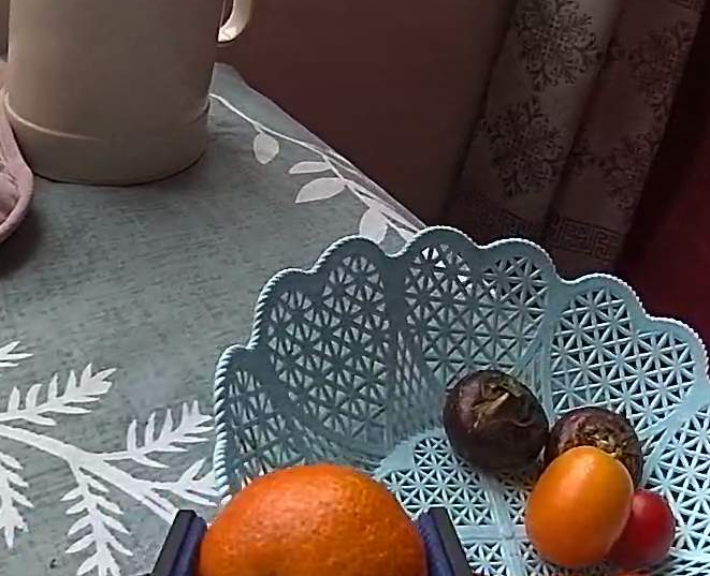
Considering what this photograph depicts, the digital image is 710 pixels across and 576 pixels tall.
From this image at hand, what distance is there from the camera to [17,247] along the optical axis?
0.897 feet

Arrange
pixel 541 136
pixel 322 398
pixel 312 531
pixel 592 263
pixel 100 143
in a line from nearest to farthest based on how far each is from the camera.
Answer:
pixel 312 531 → pixel 322 398 → pixel 100 143 → pixel 541 136 → pixel 592 263

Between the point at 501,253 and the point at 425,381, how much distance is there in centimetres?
6.2

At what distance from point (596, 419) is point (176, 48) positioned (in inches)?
10.73

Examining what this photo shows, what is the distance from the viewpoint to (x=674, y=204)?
0.931 meters

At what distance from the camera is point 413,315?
0.862 feet

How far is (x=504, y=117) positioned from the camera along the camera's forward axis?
0.890 metres

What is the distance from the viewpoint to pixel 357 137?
84.2 centimetres

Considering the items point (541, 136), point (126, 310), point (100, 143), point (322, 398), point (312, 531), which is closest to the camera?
point (312, 531)

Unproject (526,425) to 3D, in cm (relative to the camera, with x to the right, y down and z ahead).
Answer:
(6.4, 5.0, 23.5)

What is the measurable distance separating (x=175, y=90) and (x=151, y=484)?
0.225 m

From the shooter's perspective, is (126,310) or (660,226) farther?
(660,226)

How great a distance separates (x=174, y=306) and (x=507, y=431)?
145 millimetres

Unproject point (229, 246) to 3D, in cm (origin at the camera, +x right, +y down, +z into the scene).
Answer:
(-6.0, -2.1, 31.3)

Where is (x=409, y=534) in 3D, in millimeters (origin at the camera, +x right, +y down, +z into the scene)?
(9, 40, 104)

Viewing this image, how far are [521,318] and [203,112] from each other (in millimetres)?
222

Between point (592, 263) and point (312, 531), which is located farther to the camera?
point (592, 263)

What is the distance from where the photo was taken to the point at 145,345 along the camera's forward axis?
251 millimetres

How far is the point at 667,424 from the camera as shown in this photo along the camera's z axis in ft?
0.834

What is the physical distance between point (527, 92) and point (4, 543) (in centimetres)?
83.2

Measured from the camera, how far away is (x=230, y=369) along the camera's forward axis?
180 mm

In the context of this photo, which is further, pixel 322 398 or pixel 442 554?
pixel 322 398

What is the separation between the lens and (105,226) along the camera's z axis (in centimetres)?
30.1
